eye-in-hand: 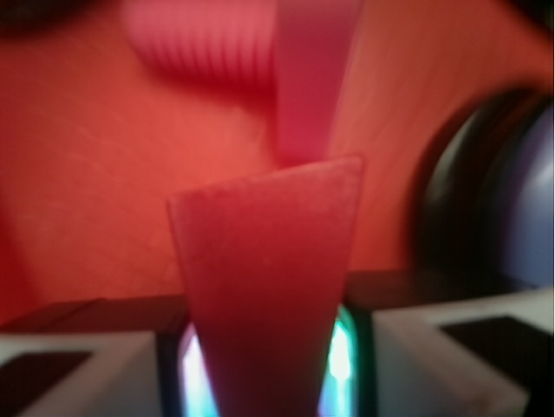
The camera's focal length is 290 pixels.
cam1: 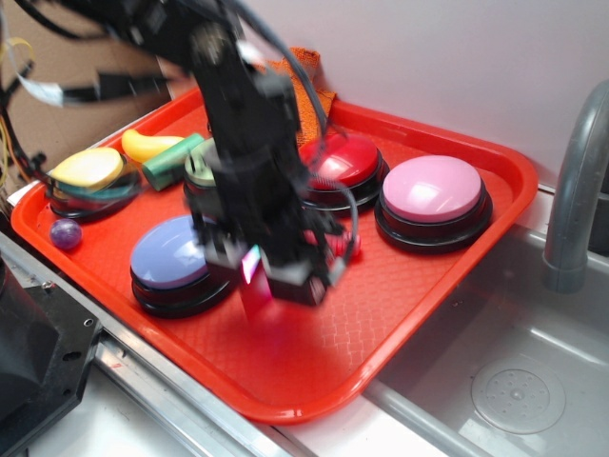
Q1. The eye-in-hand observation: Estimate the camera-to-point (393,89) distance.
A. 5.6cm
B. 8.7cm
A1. B

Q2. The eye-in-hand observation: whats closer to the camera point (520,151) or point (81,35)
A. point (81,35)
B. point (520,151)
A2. B

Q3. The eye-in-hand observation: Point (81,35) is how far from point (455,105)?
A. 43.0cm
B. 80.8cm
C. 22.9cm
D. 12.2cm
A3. D

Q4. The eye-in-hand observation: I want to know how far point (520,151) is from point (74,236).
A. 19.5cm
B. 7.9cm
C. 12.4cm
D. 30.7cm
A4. C

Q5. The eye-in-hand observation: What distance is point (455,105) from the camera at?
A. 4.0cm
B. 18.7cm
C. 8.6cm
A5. C

